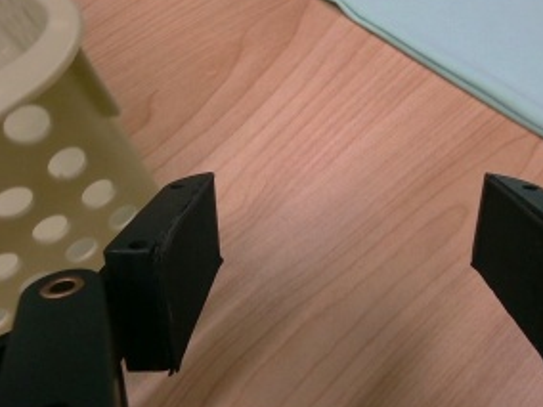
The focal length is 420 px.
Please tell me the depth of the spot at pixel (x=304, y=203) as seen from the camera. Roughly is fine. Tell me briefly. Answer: The spot at pixel (x=304, y=203) sits 15 cm from the camera.
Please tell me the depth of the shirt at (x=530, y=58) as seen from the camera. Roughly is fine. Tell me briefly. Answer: The shirt at (x=530, y=58) sits 17 cm from the camera.
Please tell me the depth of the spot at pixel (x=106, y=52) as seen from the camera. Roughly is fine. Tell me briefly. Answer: The spot at pixel (x=106, y=52) sits 21 cm from the camera.
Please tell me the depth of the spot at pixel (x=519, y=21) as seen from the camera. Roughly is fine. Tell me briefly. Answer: The spot at pixel (x=519, y=21) sits 18 cm from the camera.
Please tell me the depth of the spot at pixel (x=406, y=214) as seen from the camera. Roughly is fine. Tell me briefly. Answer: The spot at pixel (x=406, y=214) sits 14 cm from the camera.
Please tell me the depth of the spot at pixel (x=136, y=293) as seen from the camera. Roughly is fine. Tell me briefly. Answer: The spot at pixel (x=136, y=293) sits 7 cm from the camera.
